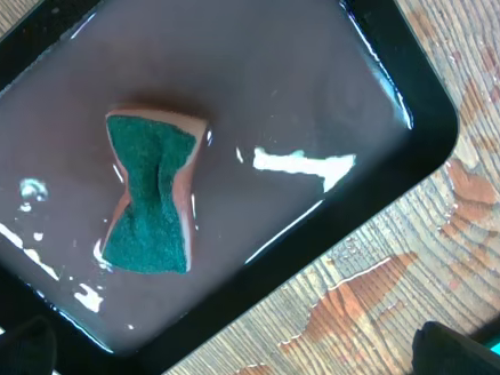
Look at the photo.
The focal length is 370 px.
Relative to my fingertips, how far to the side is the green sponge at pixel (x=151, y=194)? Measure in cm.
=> Left: 4.6 centimetres
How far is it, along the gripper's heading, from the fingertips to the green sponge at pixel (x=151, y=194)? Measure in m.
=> 0.120 metres
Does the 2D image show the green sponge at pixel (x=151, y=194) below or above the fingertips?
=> Above
